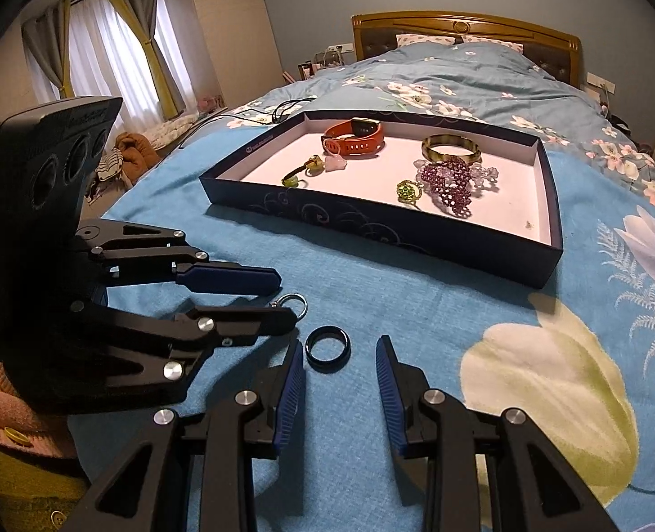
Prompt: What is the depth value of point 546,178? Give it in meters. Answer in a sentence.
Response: The depth is 0.160 meters.

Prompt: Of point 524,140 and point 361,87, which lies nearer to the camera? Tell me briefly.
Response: Closer: point 524,140

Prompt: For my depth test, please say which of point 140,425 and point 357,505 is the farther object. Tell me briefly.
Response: Point 140,425, I'd say.

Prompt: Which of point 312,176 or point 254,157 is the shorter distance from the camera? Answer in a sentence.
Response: That would be point 312,176.

